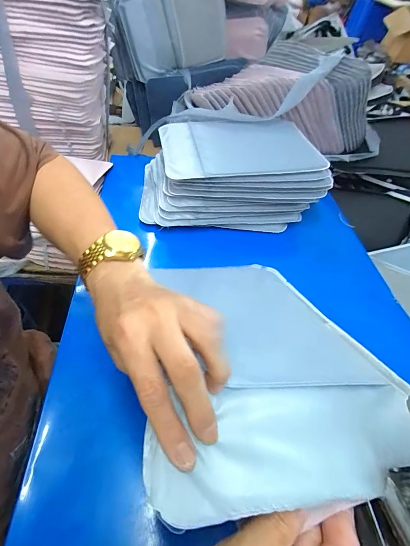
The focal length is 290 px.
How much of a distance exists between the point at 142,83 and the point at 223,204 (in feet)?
2.112

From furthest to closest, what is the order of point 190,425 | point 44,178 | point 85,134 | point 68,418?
point 85,134 → point 68,418 → point 44,178 → point 190,425

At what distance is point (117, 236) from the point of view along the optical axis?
282mm

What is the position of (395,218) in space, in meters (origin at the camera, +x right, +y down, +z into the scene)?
(0.475, -0.143, 0.790)

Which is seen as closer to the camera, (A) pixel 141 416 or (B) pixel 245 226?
(A) pixel 141 416

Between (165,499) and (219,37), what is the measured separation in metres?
1.132

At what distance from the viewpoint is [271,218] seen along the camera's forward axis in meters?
0.615

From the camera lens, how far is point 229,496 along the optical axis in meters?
0.186

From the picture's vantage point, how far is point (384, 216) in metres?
0.796

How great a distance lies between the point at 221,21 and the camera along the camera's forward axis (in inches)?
32.77

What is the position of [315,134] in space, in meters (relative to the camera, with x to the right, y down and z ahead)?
(0.274, -0.352, 0.746)

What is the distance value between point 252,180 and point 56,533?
1.814 ft

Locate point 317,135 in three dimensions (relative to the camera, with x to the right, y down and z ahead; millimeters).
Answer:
(279, -352, 748)

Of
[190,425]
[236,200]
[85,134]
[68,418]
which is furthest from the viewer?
[85,134]

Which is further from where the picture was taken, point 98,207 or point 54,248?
point 54,248

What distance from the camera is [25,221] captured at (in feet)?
1.048

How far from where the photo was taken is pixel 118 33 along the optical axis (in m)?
0.823

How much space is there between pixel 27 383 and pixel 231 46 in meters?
1.236

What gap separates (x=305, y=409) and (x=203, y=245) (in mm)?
420

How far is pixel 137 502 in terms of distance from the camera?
32.2 centimetres

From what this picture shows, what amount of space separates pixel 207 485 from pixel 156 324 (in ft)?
0.320

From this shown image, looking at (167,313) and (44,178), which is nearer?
(167,313)

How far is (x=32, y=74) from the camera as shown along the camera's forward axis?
1.972ft
